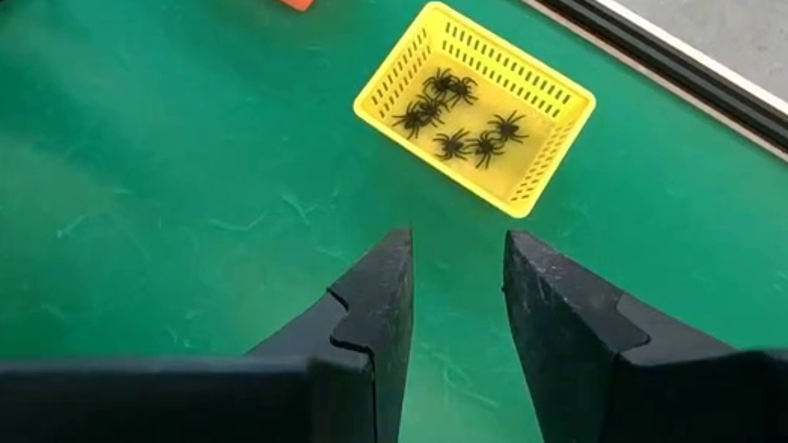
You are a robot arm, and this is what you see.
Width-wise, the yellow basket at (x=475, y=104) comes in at 153 millimeters.
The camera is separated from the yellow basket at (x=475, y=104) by 425 millimeters.
